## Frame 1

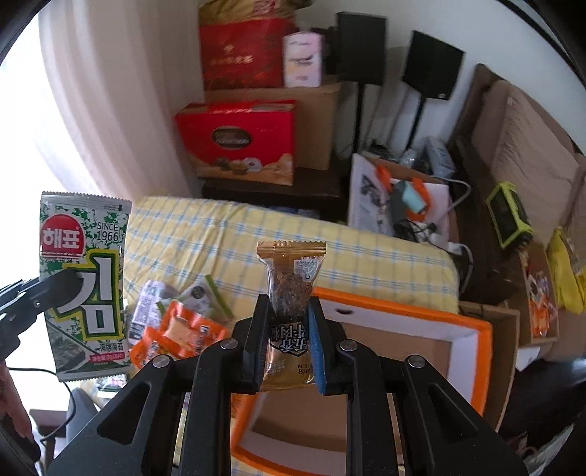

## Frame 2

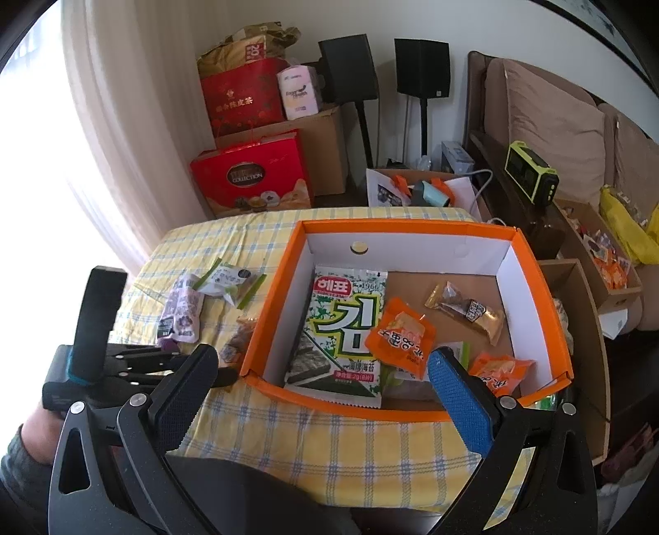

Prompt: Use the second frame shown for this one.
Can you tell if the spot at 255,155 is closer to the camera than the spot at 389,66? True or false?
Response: True

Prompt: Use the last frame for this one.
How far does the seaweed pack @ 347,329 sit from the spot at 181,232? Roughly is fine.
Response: Best guess: 0.42 meters.

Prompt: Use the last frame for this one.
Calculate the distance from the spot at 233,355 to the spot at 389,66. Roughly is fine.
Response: Just about 1.05 meters.

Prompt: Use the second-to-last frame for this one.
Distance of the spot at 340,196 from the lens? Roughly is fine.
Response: The camera is 0.63 meters from the spot at 340,196.

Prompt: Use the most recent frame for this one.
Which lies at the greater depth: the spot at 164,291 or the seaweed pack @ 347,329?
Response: The spot at 164,291 is deeper.

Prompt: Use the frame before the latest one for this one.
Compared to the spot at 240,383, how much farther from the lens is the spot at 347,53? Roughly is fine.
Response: Estimated 0.38 meters.

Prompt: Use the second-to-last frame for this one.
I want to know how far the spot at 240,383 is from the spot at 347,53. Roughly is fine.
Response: Around 0.71 meters.

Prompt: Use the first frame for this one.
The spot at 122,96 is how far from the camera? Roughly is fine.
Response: I'd say 0.27 meters.

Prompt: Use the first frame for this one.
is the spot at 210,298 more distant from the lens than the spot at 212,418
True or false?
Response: True

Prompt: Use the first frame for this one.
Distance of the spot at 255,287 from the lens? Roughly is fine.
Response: Approximately 0.29 meters.

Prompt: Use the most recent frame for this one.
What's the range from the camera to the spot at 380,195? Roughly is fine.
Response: 0.67 meters or so.

